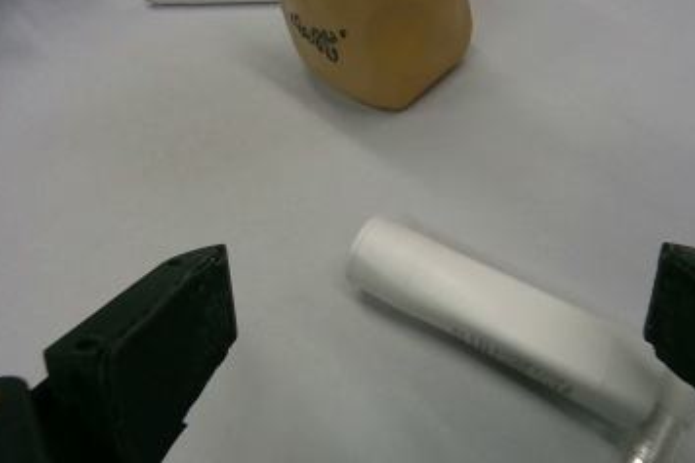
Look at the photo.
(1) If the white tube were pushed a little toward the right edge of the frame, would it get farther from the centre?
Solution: yes
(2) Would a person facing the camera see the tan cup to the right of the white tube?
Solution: yes
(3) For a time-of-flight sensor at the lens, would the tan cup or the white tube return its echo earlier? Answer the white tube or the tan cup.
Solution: the white tube
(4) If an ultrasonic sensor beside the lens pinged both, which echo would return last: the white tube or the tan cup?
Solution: the tan cup
